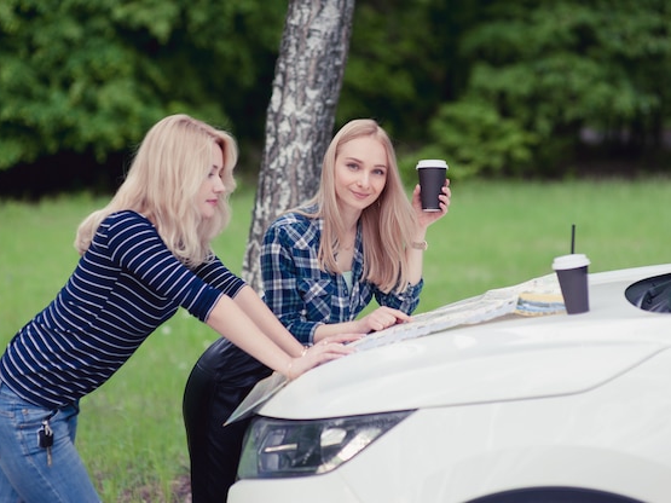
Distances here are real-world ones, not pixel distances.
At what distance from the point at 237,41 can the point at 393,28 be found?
464cm

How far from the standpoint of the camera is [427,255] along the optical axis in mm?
11018

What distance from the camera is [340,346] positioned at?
2816mm

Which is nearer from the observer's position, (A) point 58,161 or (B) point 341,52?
(B) point 341,52

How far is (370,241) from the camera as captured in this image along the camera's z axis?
3923 millimetres

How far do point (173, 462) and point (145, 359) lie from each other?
6.56 feet

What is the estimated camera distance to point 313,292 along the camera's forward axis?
3786mm

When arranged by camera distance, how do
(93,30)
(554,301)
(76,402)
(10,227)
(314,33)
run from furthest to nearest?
(93,30), (10,227), (314,33), (76,402), (554,301)

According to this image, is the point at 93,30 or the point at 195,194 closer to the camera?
the point at 195,194

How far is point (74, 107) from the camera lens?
633 inches

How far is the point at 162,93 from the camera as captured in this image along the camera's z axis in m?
17.8

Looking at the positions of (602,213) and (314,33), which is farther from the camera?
(602,213)

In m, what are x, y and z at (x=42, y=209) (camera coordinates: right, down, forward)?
(-4.23, -0.60, 15.05)

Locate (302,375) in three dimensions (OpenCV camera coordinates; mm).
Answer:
(-85, 323, 2709)

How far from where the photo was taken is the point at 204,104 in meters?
18.0

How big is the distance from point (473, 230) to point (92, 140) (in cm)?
678

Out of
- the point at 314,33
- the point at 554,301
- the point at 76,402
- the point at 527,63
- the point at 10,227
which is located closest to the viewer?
the point at 554,301

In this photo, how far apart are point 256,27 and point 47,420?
15.0m

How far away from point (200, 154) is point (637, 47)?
55.2ft

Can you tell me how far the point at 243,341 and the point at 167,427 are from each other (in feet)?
8.53

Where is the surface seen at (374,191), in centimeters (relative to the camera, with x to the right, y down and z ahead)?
(14, -22, 379)

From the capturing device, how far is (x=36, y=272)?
10.1 meters

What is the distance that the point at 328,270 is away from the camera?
12.5 feet
